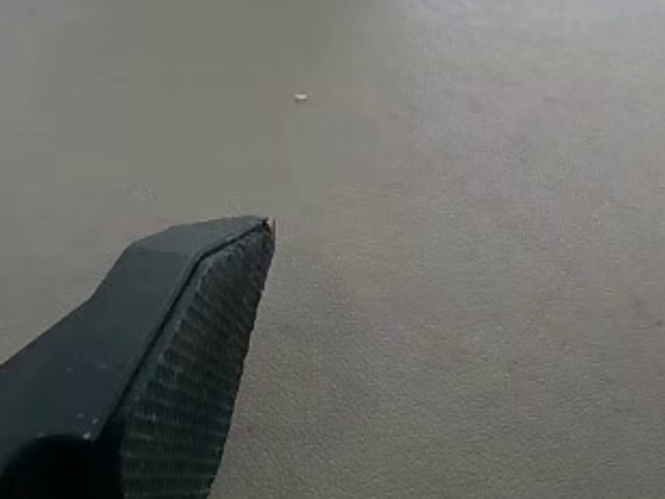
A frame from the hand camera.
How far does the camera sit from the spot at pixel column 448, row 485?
10.1 cm.
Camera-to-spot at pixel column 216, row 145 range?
Roughly 13.5 cm.
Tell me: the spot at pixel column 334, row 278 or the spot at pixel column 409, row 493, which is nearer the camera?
The nearer one is the spot at pixel column 409, row 493.
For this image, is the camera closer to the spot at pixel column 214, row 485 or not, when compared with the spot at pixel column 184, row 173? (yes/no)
Yes.
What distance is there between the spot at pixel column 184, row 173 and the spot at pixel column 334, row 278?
That's roughly 2.9 cm.
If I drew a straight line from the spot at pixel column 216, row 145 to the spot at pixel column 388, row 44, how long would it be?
Roughly 4.2 cm.
